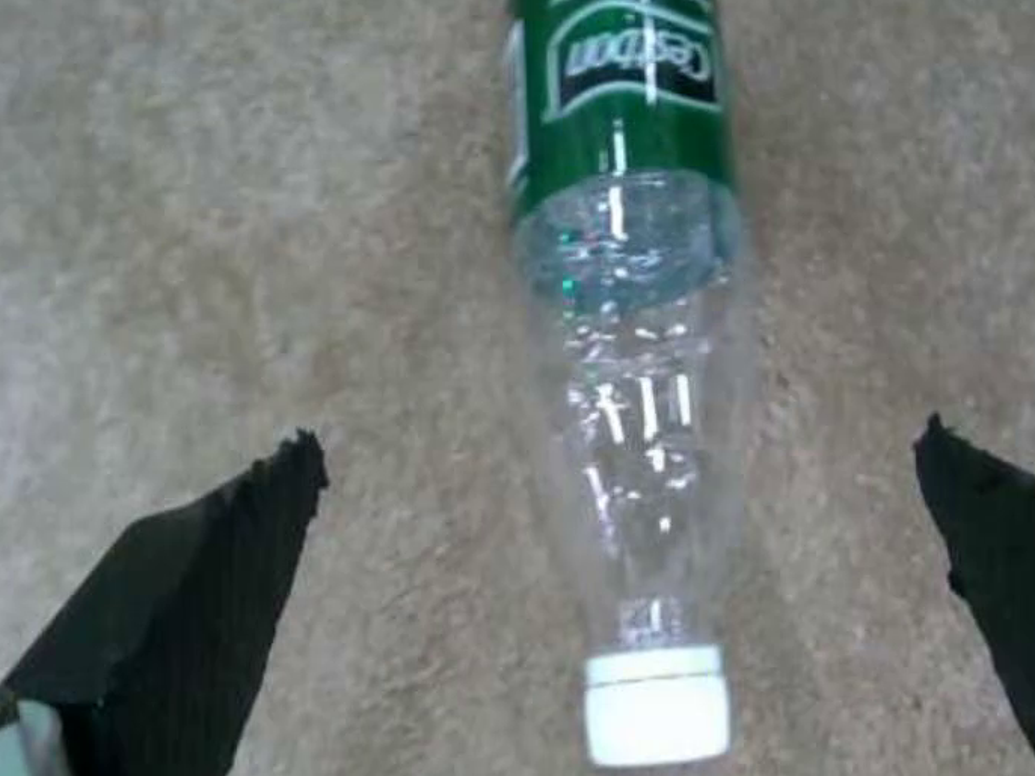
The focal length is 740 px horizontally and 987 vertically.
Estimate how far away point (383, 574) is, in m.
0.206
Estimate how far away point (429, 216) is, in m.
0.230
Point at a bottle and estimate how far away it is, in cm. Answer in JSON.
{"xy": [631, 252], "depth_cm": 17.1}
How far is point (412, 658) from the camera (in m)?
0.201
